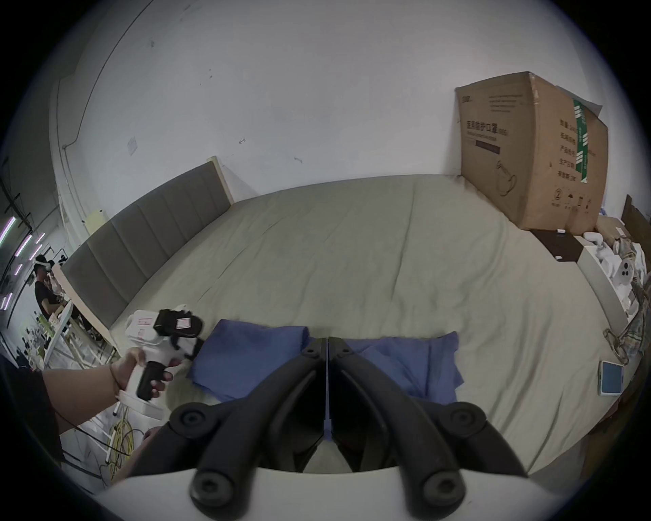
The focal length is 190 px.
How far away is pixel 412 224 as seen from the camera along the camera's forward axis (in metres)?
0.518

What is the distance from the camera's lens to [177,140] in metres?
1.008

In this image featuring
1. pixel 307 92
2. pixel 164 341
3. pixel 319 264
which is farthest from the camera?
pixel 307 92

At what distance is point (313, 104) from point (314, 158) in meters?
0.314

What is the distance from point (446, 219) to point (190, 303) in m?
0.791

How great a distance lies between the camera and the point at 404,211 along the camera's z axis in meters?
0.590

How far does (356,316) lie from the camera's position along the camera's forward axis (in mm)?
326

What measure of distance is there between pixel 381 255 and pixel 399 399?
1.328 ft

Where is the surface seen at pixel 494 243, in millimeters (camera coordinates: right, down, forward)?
(444, -45, 375)

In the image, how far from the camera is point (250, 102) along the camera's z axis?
82.1cm

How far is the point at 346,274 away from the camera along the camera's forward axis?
0.415 meters

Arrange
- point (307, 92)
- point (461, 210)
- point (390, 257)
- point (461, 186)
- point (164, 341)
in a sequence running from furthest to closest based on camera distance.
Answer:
point (307, 92) → point (461, 186) → point (461, 210) → point (390, 257) → point (164, 341)

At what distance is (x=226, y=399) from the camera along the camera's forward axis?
23.5cm

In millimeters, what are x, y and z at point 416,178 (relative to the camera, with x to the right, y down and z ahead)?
(462, -418, 849)

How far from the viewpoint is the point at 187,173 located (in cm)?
88.1

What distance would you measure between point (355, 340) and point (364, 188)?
28.90 inches

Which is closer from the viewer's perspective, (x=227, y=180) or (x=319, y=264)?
(x=319, y=264)

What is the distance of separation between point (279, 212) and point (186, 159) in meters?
1.097

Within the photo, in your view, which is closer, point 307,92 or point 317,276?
point 317,276

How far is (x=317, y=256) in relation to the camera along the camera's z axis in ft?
1.611

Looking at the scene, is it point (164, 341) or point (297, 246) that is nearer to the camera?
point (164, 341)

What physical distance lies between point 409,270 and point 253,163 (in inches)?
45.32

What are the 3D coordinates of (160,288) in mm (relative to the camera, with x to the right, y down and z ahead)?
(-643, 108, 568)
